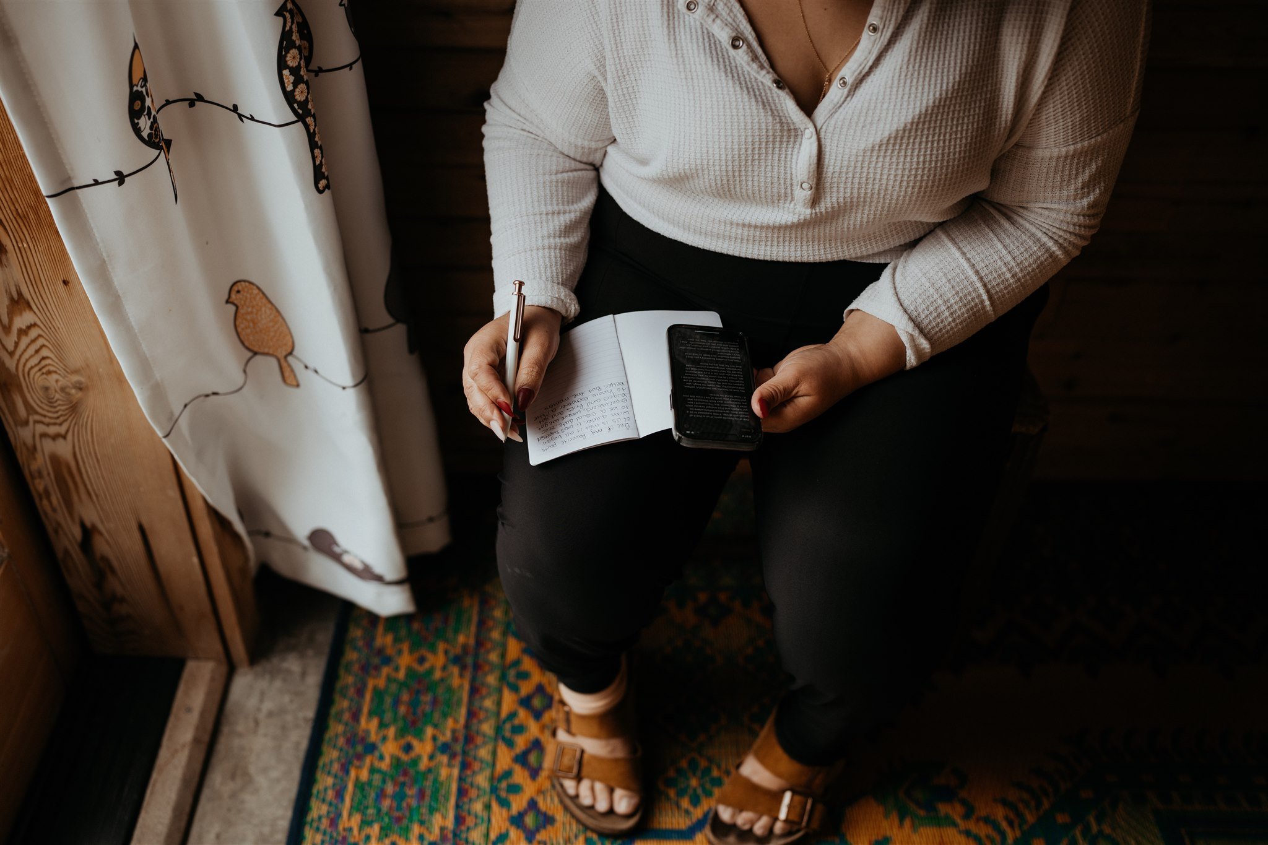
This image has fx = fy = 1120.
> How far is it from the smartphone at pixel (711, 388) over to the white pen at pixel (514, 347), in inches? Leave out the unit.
7.7
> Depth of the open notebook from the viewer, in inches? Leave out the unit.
44.8
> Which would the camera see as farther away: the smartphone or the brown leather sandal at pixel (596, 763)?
brown leather sandal
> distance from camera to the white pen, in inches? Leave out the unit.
42.5
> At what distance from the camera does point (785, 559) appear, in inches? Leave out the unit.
44.8
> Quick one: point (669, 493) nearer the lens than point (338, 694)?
Yep
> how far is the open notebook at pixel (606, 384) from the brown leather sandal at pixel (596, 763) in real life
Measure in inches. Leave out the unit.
20.0
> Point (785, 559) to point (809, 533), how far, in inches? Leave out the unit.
1.6
